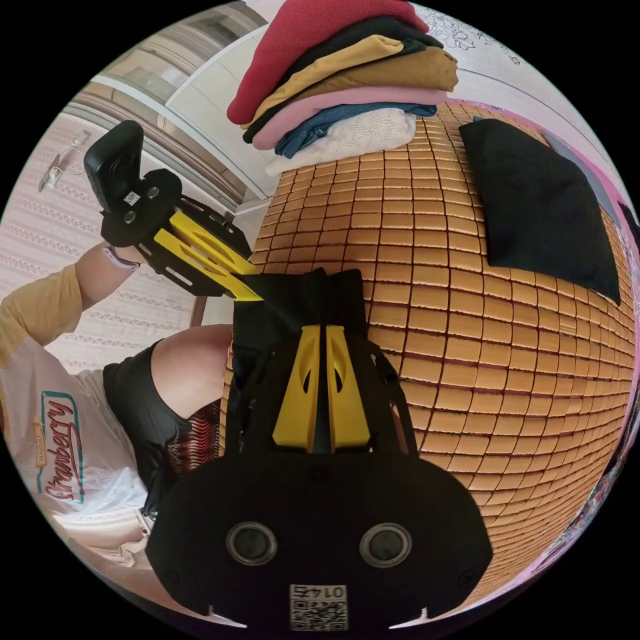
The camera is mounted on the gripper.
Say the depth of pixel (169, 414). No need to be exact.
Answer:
24 cm.
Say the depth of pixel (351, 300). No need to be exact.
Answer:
17 cm.
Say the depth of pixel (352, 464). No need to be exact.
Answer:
5 cm.
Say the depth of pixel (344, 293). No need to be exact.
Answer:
17 cm.
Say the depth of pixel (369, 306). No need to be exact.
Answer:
17 cm.
